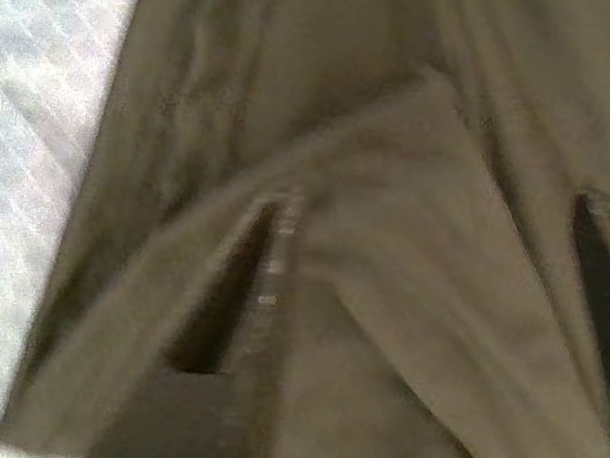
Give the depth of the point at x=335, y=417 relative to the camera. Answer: 20.8 centimeters
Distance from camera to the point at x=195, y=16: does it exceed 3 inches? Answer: yes
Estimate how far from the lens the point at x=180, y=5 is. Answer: 16.5 centimeters
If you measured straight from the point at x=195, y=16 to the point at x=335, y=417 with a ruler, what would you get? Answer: 13.5 centimeters
